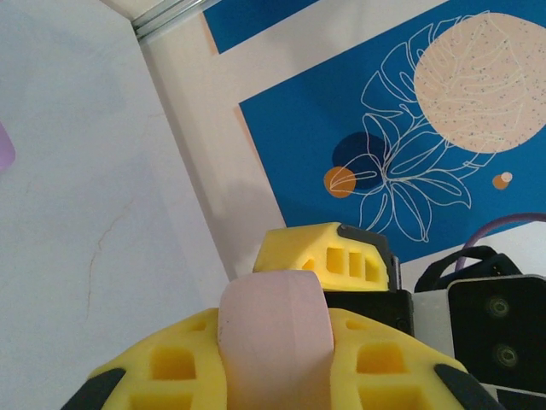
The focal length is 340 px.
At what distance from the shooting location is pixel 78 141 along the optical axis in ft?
1.363

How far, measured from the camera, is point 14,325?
10.79 inches

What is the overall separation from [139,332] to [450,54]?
664 mm

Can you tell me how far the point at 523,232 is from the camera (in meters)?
0.598

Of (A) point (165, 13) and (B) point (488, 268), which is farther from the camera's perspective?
(A) point (165, 13)

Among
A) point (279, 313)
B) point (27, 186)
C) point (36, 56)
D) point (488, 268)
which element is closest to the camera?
point (279, 313)

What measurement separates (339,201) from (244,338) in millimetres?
603

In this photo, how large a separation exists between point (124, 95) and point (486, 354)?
1.903 feet

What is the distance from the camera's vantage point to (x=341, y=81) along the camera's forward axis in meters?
0.642

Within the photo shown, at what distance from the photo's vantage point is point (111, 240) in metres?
0.406

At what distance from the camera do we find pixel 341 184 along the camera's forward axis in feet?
2.153

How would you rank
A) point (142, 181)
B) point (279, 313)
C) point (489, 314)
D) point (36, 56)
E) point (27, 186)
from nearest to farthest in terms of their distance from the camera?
1. point (279, 313)
2. point (489, 314)
3. point (27, 186)
4. point (36, 56)
5. point (142, 181)

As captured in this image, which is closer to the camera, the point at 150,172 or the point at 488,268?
the point at 488,268

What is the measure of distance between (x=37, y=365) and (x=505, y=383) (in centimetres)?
33.2

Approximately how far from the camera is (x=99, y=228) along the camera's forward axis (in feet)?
1.299

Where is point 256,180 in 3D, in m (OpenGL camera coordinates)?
(-0.036, 0.049, -0.698)

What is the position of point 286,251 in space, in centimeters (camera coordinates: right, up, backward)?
(0.5, -1.8, -12.8)

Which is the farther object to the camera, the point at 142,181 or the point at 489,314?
the point at 142,181

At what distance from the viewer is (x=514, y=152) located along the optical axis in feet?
1.912

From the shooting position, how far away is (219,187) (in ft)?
2.359

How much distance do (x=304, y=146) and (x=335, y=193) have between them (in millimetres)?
112

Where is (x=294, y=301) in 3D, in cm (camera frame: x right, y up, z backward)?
(0.5, -2.3, -8.0)

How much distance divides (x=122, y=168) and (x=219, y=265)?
0.840 ft
